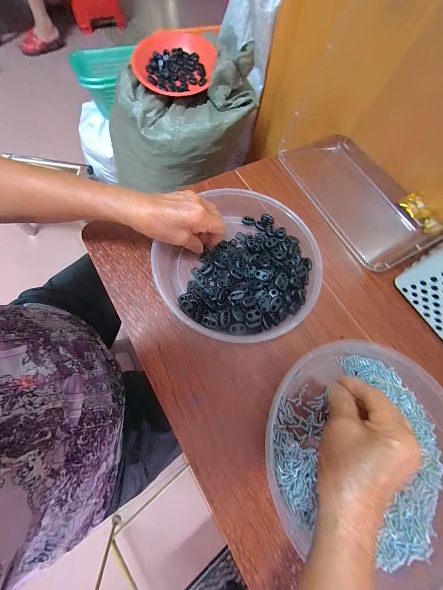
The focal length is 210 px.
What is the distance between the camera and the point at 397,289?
33.4 cm

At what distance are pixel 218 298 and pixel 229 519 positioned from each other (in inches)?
9.39

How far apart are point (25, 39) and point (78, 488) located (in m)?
2.02

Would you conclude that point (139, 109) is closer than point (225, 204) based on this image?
No

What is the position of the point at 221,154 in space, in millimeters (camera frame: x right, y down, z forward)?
(1, -344, 516)

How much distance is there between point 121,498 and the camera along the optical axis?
0.31 meters

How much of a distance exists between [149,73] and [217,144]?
0.21 meters

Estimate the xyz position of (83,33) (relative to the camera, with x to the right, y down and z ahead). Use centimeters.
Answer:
(-88.3, -167.6, 135.8)

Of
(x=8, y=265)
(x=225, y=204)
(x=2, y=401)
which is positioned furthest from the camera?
(x=8, y=265)

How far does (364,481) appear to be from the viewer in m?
0.16

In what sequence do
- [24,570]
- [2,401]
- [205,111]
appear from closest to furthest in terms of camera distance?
[2,401] → [24,570] → [205,111]

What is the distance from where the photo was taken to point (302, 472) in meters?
0.24

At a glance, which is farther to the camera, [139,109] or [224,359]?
[139,109]

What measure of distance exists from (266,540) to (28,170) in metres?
0.47

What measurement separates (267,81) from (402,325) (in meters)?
0.74

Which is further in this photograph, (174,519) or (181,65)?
(174,519)

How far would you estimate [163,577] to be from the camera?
0.54m

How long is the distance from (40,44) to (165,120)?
1450 millimetres

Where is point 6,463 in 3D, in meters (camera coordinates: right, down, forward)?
(-0.155, 0.122, 0.153)

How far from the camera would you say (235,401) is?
0.868 feet

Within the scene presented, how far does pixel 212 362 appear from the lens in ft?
0.91

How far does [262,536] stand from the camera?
0.726 ft

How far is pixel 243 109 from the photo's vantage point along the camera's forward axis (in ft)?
1.53
